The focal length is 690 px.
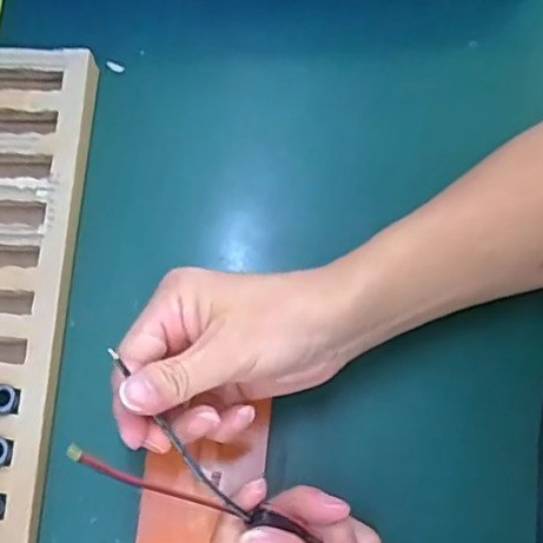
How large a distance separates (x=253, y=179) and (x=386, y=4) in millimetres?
160

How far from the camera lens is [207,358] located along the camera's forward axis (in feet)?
1.09

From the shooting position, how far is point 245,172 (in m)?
0.50

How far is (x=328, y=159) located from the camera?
50.8cm

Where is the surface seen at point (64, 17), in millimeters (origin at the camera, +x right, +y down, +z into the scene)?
(-150, -176, 519)

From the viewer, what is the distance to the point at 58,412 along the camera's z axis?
414 mm

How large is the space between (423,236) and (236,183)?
153 mm

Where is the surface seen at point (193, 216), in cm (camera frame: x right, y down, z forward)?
(-5.5, -3.5, 48.4)

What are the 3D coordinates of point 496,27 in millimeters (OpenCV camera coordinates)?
(150, -161, 549)

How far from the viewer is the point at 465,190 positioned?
0.42 meters

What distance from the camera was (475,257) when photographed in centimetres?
39.7

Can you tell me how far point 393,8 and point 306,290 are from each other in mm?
273

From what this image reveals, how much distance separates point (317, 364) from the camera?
1.222 feet

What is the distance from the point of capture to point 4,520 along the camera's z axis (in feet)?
1.21

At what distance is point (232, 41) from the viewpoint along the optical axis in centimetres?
53.5
